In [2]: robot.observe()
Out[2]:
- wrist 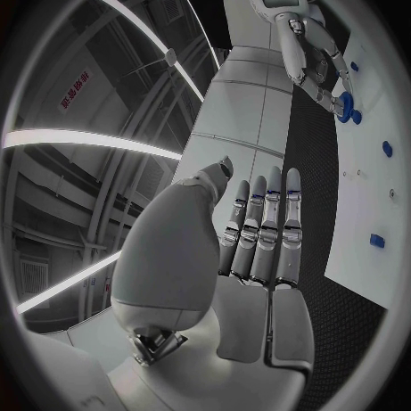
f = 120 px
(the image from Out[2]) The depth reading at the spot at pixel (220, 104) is 1.40 m.
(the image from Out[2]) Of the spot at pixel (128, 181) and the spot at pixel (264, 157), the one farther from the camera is the spot at pixel (128, 181).
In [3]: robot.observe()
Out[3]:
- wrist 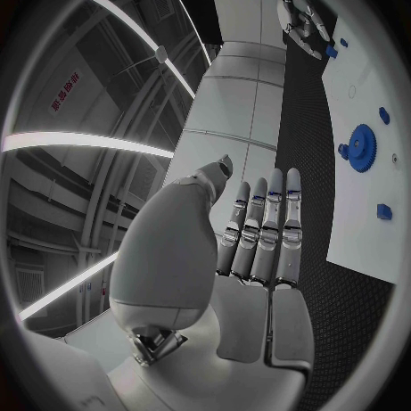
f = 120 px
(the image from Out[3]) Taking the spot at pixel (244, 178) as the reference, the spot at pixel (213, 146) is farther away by 0.17 m.
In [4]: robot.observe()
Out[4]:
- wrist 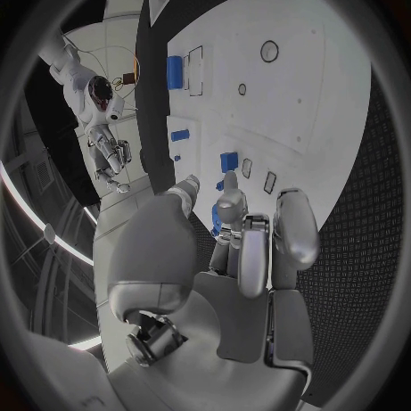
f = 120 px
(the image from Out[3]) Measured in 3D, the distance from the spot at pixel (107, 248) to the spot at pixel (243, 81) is 3.48 m.
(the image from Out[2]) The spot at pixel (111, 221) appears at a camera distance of 2.04 m.
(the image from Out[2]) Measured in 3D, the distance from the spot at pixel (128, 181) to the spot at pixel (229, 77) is 2.43 m.
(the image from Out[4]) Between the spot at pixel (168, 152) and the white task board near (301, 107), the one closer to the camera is the white task board near (301, 107).
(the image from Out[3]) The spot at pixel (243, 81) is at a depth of 1.26 m.
